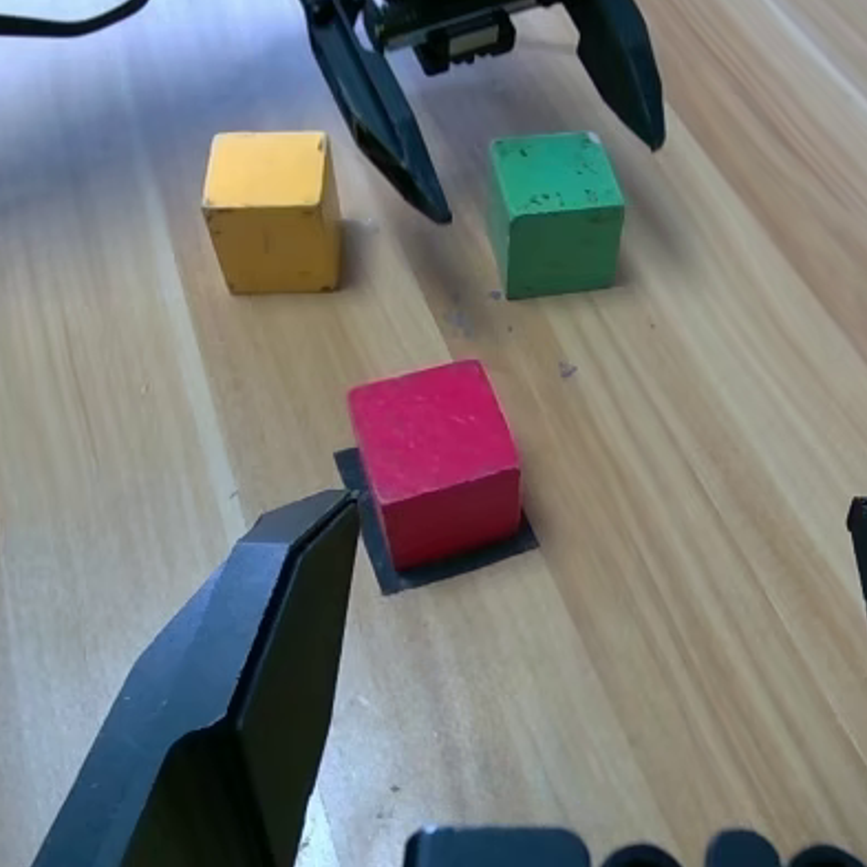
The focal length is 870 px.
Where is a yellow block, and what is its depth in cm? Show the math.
Location: (268, 197)
Edges: (272, 133), (272, 292)
Size in pixels = 292 - 133 = 159 px
Physical size ≈ 5.4 cm
Depth = focal length × physical size / size in pixels = 870 × 5.4 / 159 = 29.5 cm
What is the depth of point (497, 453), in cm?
23.8
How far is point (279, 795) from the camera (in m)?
0.092
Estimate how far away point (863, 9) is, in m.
0.429
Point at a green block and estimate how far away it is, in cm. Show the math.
Location: (557, 197)
Edges: (548, 135), (563, 293)
Size in pixels = √((563 - 548)² + (293 - 135)²) = 159 px
Physical size ≈ 5.6 cm
Depth = focal length × physical size / size in pixels = 870 × 5.6 / 159 = 30.6 cm
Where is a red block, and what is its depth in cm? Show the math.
Location: (440, 451)
Edges: (415, 374), (467, 549)
Size in pixels = √((467 - 415)² + (549 - 374)²) = 183 px
Physical size ≈ 5.4 cm
Depth = focal length × physical size / size in pixels = 870 × 5.4 / 183 = 25.7 cm
